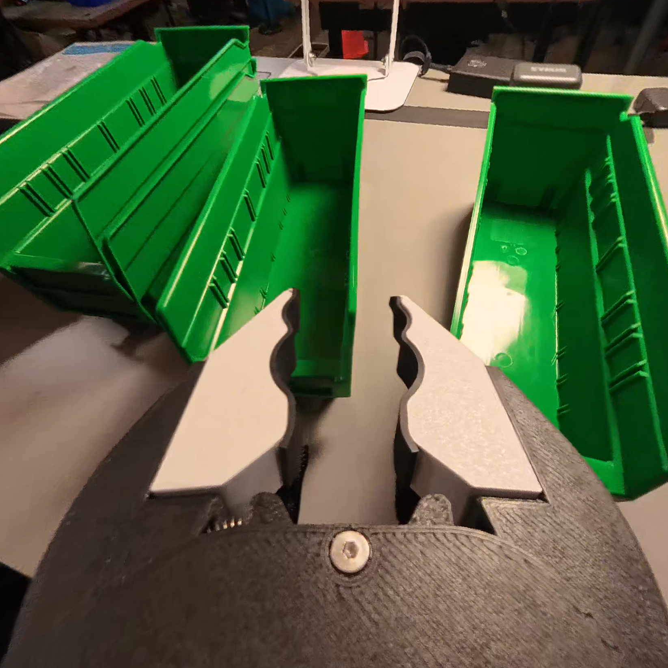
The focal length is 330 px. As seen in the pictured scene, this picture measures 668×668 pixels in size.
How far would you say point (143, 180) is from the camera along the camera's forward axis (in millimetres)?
234

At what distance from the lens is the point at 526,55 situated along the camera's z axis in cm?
137.1

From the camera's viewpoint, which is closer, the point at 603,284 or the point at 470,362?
the point at 470,362

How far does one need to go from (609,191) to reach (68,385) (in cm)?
44.7

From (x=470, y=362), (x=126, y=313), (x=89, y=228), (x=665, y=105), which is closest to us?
(x=470, y=362)

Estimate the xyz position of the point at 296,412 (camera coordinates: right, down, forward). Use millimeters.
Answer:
(-26, 58, 245)

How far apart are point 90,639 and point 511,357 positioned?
264 mm

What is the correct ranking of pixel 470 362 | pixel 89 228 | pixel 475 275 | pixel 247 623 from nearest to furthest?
1. pixel 247 623
2. pixel 470 362
3. pixel 89 228
4. pixel 475 275

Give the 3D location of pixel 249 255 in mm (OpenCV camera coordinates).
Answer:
(-68, -65, 272)

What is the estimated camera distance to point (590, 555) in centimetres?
5.3

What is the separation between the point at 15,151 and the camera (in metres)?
0.245

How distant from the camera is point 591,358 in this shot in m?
0.198

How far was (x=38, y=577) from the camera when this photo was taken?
0.053 m

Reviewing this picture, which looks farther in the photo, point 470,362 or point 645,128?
point 645,128

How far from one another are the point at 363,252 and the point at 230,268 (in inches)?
5.43

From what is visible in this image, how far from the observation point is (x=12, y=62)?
5.268 ft

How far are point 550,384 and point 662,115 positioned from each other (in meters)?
0.412

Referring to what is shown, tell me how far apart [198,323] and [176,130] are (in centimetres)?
16.3

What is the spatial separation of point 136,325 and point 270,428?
0.928 ft

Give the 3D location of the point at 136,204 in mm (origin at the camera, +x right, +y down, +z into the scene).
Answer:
(-132, -87, 226)

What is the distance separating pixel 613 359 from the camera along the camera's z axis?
181 millimetres

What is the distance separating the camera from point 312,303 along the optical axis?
0.294 m

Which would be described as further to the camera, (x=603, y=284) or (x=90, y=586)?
(x=603, y=284)
